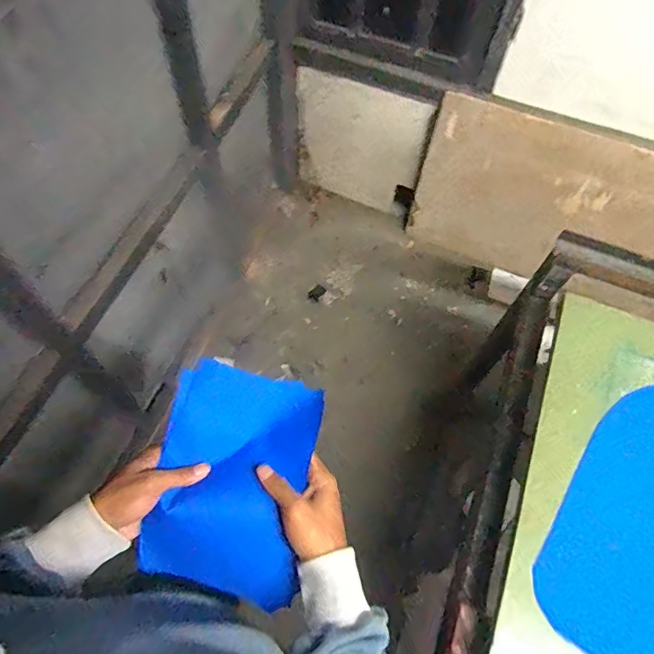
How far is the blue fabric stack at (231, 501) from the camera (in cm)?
49.4
